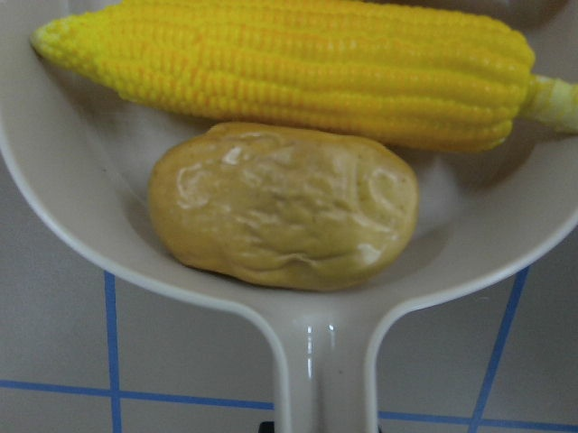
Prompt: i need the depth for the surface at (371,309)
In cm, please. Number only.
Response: 12.9

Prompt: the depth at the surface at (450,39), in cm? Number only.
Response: 14.3

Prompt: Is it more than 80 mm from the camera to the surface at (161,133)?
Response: yes

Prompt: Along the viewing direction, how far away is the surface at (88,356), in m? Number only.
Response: 0.436

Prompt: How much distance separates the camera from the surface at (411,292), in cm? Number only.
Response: 13.4

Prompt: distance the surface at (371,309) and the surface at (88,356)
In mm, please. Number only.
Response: 403

